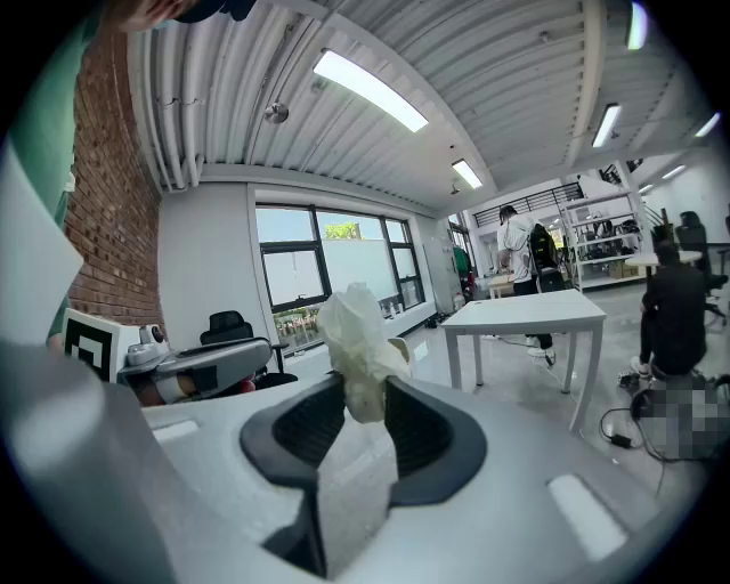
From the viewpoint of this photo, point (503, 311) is 85 cm away.
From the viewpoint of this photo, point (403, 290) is 391 cm away.
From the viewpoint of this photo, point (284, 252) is 226 cm away.
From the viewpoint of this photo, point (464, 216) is 576 cm away.
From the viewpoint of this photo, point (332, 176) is 237 cm away.
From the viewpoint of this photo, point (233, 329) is 136 cm away.
